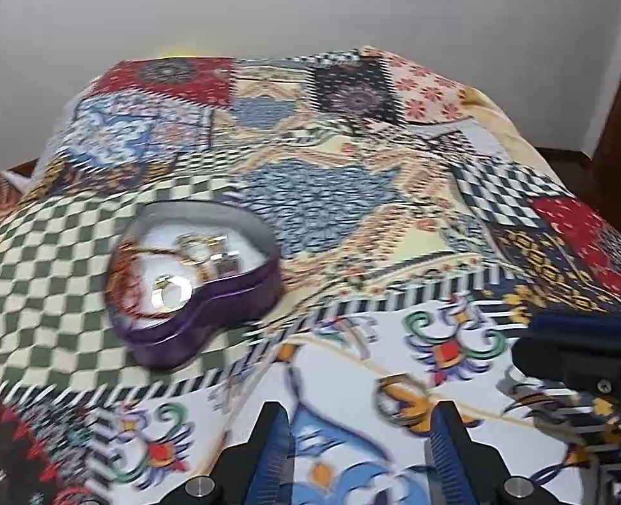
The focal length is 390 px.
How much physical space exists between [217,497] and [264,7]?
1431 millimetres

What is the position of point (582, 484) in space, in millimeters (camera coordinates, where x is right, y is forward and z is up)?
(94, 95, -79)

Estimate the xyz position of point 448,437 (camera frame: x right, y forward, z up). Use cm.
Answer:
(3.6, 9.1, -4.9)

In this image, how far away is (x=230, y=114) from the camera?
58.2 cm

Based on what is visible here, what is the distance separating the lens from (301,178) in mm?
302

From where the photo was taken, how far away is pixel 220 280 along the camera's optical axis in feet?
0.610

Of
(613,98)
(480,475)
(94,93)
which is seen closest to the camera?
(480,475)

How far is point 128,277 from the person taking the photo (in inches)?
7.85

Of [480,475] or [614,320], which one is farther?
[614,320]

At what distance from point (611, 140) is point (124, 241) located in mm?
2204

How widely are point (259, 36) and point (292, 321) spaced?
1334 mm

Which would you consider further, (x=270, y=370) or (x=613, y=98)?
(x=613, y=98)

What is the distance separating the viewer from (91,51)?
109.1 centimetres

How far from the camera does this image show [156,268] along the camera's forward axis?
20.9 cm

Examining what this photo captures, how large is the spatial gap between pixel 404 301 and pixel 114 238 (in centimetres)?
19.4

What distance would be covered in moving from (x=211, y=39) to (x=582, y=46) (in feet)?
5.429

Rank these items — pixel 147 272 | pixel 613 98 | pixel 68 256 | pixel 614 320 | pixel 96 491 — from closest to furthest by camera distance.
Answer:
pixel 614 320 < pixel 96 491 < pixel 147 272 < pixel 68 256 < pixel 613 98

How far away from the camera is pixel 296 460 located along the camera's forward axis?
0.120 meters

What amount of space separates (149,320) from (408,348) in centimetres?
12.2

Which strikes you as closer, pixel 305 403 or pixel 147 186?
pixel 305 403

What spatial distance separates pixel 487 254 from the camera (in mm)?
224

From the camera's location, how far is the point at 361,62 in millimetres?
702

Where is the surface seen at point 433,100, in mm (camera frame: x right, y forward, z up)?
(207, 640, 276)
